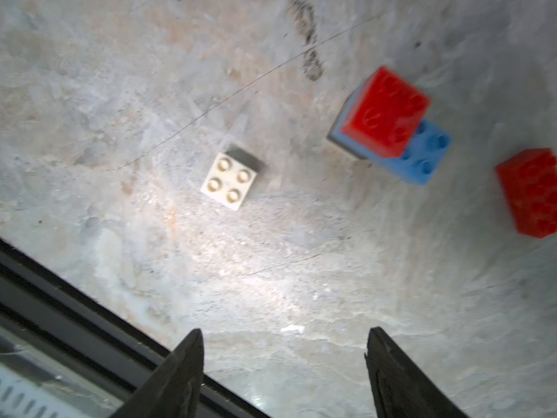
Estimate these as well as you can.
Prompt: What is the distance between the camera and the spot at x=220, y=168? Give it in mm.
Response: 173

Prompt: Work out how far the loose red brick at pixel x=534, y=192 is from the camera's viewpoint. Give it in mm.
Response: 183

Prompt: In the actual world, the marble table at pixel x=86, y=108 is how far from the loose red brick at pixel x=534, y=192? Give it in mm.
Response: 358

